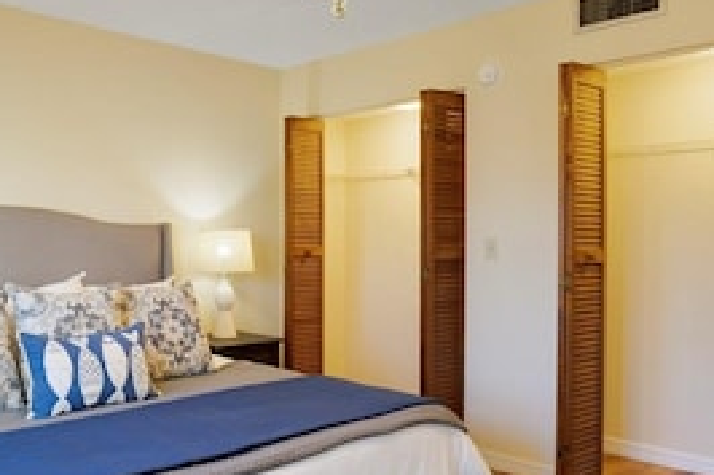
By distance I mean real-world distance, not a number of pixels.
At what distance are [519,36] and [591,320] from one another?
5.00ft

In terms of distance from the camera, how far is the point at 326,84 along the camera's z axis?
4.74m

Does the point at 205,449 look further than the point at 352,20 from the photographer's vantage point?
No

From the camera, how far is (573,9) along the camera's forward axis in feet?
12.0

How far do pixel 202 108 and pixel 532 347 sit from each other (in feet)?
7.95

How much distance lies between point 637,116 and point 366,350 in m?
2.47

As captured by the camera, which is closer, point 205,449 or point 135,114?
point 205,449

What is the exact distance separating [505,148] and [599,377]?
127 cm

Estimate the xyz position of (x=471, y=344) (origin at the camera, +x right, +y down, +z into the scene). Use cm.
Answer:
(61, 61, 403)

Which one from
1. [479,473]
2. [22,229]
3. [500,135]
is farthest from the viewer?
[500,135]

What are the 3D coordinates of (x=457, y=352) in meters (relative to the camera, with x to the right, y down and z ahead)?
(0.53, 0.66, 4.01)

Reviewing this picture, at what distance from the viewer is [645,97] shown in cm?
429

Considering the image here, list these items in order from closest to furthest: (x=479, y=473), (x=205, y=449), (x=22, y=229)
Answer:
(x=205, y=449) < (x=479, y=473) < (x=22, y=229)

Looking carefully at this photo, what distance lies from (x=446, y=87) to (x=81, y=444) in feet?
9.72

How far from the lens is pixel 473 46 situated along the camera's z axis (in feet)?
13.2

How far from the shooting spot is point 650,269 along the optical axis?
4262 millimetres

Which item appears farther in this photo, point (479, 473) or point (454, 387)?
point (454, 387)

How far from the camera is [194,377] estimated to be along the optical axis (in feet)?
9.95

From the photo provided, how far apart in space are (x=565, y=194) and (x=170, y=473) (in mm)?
2457

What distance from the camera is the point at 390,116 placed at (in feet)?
17.3

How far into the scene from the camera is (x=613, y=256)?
439 cm

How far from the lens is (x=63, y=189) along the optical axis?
141 inches

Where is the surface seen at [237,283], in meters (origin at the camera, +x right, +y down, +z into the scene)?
(-0.83, 0.31, 4.57)
